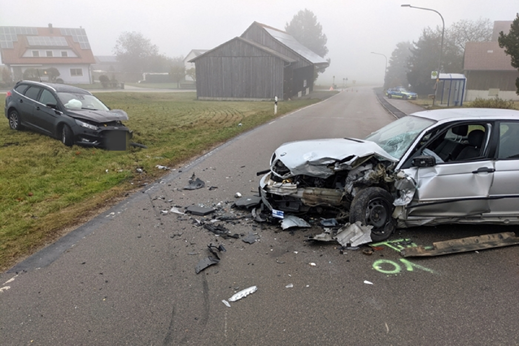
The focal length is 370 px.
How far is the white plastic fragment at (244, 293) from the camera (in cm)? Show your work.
Edges: (228, 300), (257, 287)
Actual size ~ 31.7 cm
Apparent size = sqrt((257 - 228)**2 + (300 - 287)**2) = 32 px
Depth = focal length * actual size / apparent size = 370 * 31.7 / 32 = 366.5 cm
